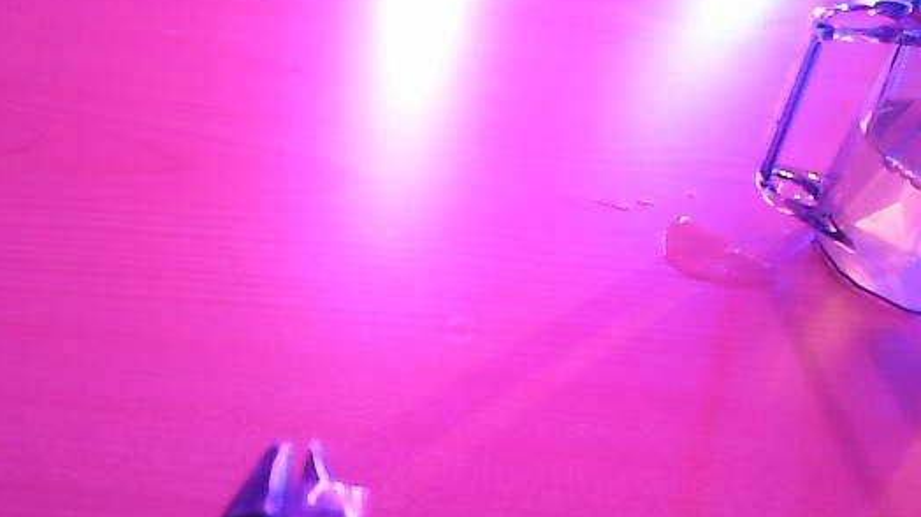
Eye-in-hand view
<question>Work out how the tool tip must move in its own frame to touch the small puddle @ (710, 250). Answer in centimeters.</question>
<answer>14.1 right; 10.6 down; 19.6 forward</answer>
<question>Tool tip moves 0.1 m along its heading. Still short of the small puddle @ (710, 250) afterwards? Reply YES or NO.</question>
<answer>YES.</answer>
